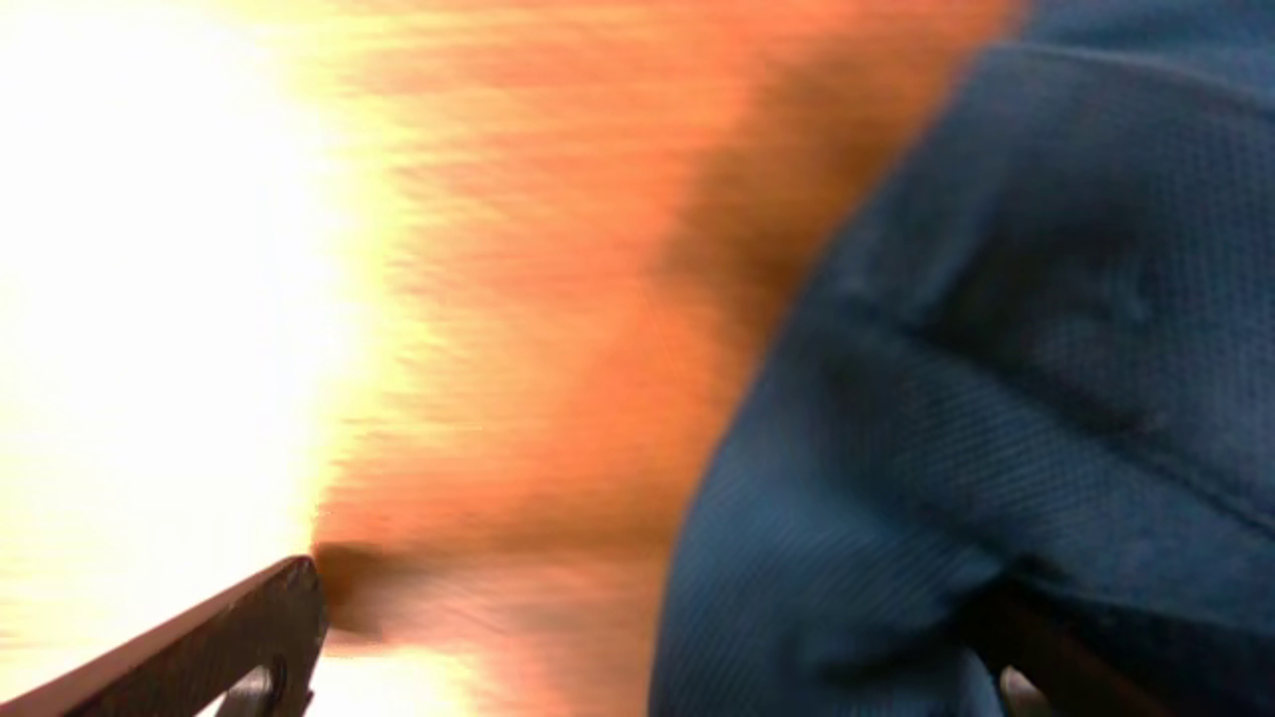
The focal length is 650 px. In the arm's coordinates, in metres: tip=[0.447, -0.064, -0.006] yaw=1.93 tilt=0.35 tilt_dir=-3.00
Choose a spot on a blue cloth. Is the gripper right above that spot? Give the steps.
Blue cloth: at (1003, 427)
Spot straight below the gripper: (627, 558)
Gap right in the image ≈ 0.057 m
Gap up in the image ≈ 0.024 m
Image right, in the arm's axes = (cos(yaw), sin(yaw)) = (cos(1.93), sin(1.93)) = (-0.352, 0.936)
Image up, in the arm's axes = (-sin(yaw), cos(yaw)) = (-0.936, -0.352)
Move = gap right · image right + gap up · image up = 0.057 · (-0.352, 0.936) + 0.024 · (-0.936, -0.352) = (-0.043, 0.045) m
Target = tip + move = (0.447, -0.064) + (-0.043, 0.045) = (0.404, -0.019) m
Distance to move = √((-0.043)² + 0.045²) = 0.062 m
Lined up (within 0.02 m)? 0.062 ≥ 0.02, so no
